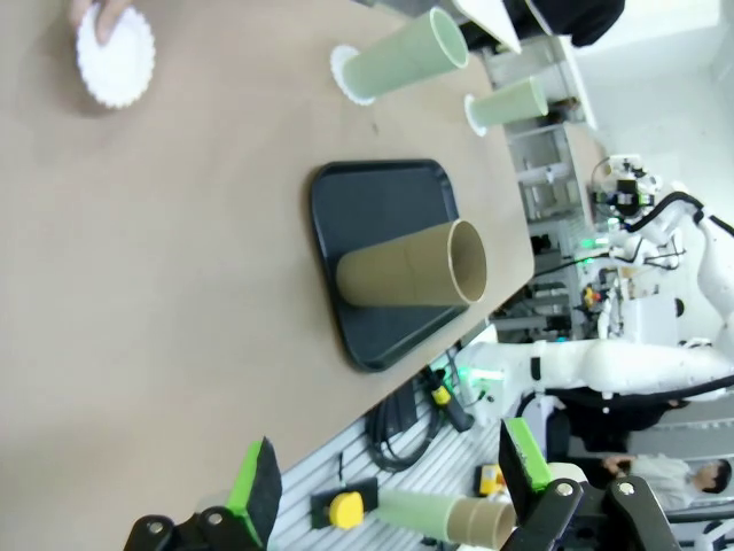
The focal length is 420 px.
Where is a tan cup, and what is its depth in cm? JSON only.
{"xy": [434, 266], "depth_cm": 38.5}
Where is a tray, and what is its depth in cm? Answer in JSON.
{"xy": [368, 203], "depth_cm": 54.7}
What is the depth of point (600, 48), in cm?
274.5
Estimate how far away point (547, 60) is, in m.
3.161
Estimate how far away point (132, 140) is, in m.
0.312
